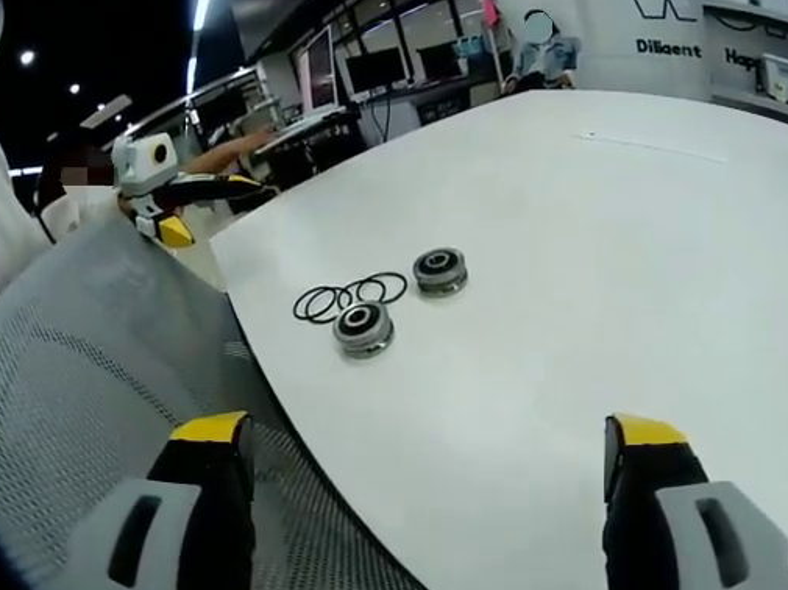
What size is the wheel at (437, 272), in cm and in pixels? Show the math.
Actual size ~ 3.9 cm
Edge pixels: (416, 278), (466, 266)
Size in the image = sqrt((466 - 416)**2 + (278 - 266)**2) = 51 px
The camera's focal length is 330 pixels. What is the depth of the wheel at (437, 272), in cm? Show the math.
Depth = focal length * actual size / size in the image = 330 * 3.9 / 51 = 25.2 cm
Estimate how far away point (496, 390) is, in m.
0.17
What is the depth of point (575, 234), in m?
0.27
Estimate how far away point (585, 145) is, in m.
0.45
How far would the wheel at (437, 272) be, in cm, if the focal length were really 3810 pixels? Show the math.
Depth = focal length * actual size / size in the image = 3810 * 3.9 / 51 = 291.4 cm
